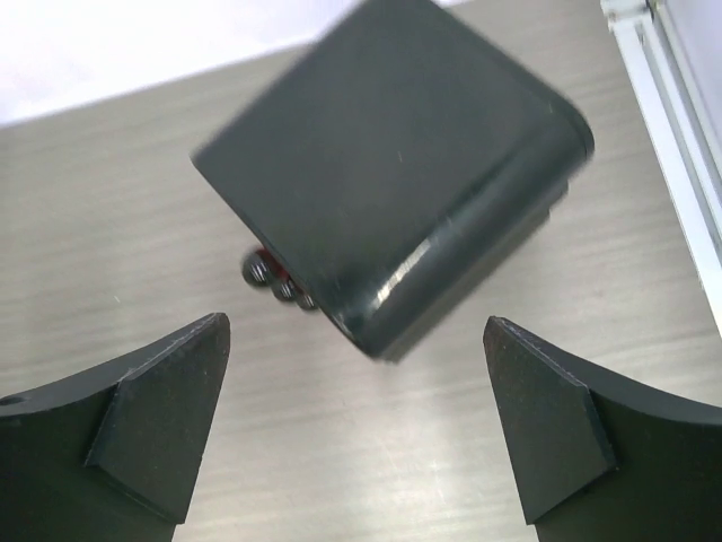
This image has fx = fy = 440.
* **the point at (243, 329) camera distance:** 46 cm
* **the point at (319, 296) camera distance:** 26 cm
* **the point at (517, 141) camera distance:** 26 cm
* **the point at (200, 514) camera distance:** 42 cm
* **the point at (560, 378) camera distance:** 9 cm
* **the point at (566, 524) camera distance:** 9 cm
